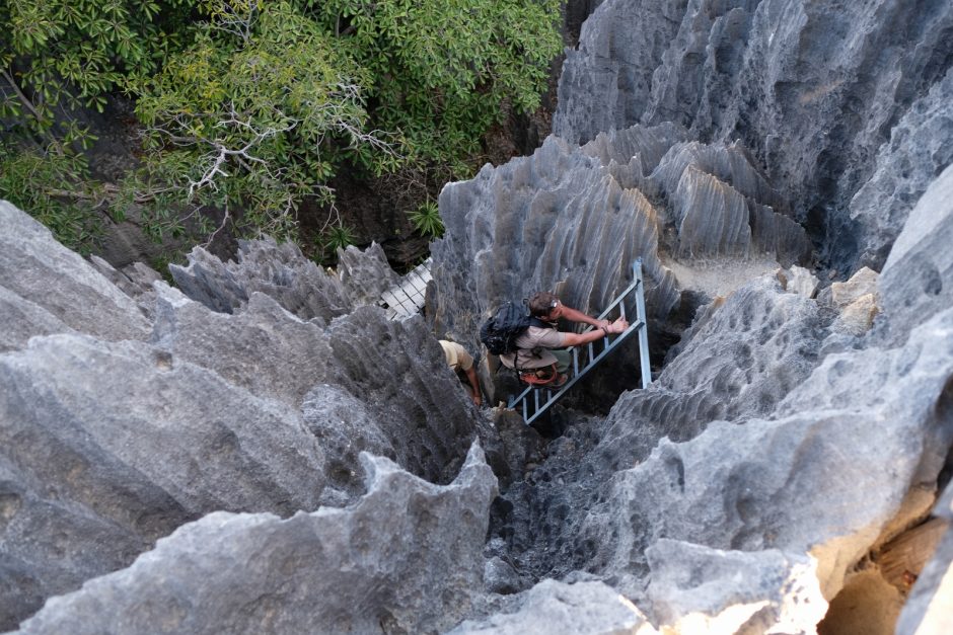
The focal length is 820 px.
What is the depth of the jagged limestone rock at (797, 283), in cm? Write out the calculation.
Edges: (775, 273), (817, 286)
Real size ≈ 25.7 cm
Size in pixels = √((817 − 775)² + (286 − 273)²) = 44 px
Distance = focal length × real size / size in pixels = 820 × 25.7 / 44 = 479.0 cm
